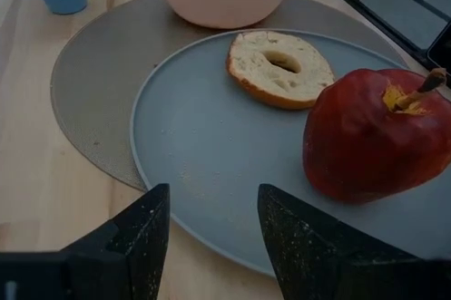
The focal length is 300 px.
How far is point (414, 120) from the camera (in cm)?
14.2
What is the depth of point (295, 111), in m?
0.263
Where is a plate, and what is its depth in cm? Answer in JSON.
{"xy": [245, 146], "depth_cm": 23.7}
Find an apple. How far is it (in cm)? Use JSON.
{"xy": [377, 137], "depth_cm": 14.6}
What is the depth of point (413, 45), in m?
0.336
